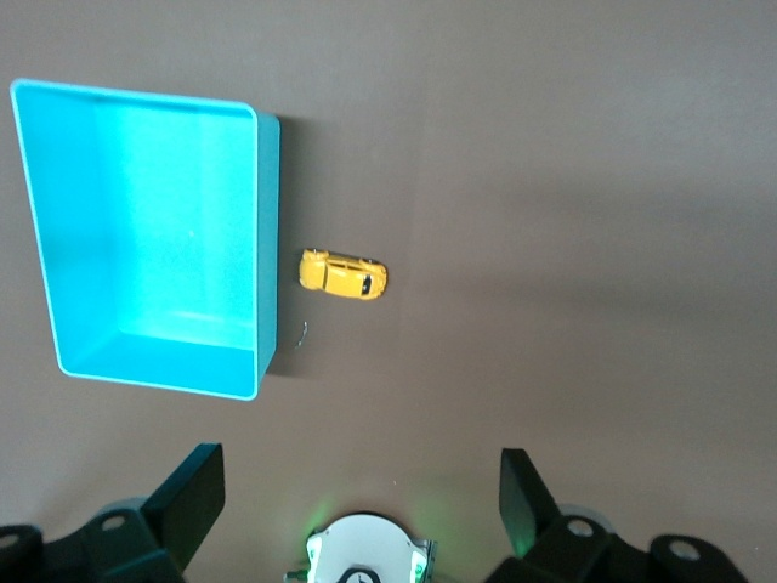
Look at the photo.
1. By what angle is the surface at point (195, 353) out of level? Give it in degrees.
About 87°.
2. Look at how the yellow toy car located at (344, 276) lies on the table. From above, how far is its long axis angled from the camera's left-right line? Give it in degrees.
About 10°.
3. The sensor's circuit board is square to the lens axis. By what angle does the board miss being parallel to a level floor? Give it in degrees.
About 20°.
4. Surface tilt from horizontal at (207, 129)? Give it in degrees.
About 1°.
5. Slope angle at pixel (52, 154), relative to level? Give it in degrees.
About 89°.
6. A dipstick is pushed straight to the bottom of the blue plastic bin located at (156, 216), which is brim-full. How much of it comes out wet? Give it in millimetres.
About 106 millimeters.
